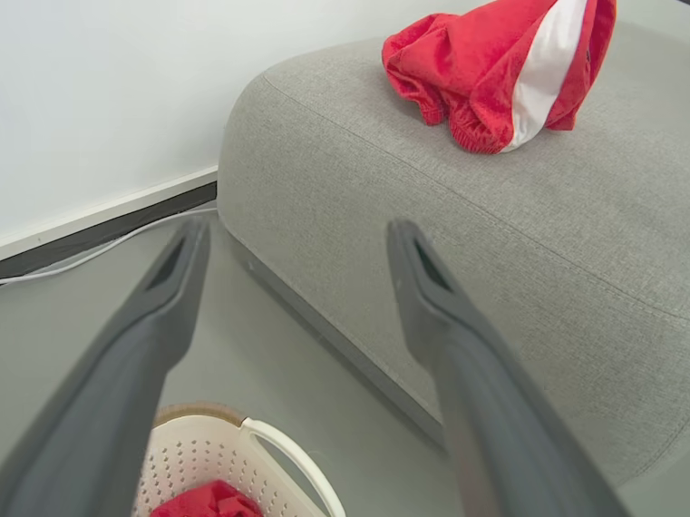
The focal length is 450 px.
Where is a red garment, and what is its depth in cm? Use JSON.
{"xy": [498, 76], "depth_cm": 33.9}
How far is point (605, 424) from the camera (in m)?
0.299
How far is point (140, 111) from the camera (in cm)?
58.2
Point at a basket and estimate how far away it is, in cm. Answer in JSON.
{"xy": [204, 448], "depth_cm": 36.8}
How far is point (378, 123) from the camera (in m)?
0.410
